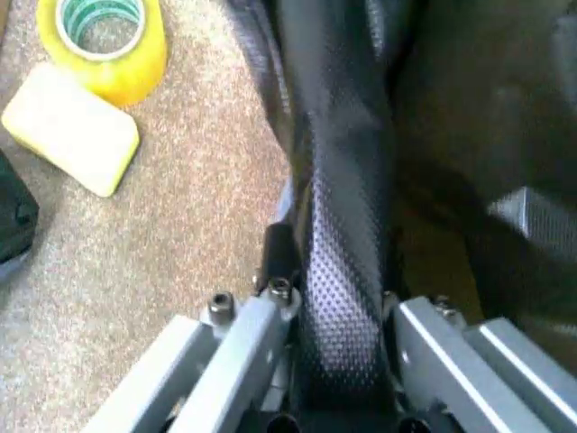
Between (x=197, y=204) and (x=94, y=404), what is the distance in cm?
17.8

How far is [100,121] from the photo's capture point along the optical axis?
1.018ft

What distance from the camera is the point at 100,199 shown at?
319mm

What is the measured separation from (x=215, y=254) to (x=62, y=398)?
0.173m

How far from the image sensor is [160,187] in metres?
0.335

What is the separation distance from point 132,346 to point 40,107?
208 millimetres

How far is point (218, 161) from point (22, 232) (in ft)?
0.636

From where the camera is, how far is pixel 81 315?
29.1 centimetres

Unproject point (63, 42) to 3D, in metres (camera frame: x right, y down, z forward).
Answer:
(-0.238, -0.140, 0.307)

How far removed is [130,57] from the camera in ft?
1.054

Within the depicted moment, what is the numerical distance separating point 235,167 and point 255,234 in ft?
0.220

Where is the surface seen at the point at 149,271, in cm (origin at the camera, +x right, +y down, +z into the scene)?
(-14.9, 4.3, 31.4)

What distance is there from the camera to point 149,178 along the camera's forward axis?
0.335m

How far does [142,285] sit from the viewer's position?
309mm

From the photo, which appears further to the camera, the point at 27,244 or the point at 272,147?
the point at 272,147

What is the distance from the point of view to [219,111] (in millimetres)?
369

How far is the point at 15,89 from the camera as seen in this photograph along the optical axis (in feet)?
1.070

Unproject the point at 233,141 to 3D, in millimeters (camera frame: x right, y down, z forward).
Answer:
(-67, -72, 364)

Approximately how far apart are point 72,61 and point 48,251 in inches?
5.96

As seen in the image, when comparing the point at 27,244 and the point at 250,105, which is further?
the point at 250,105
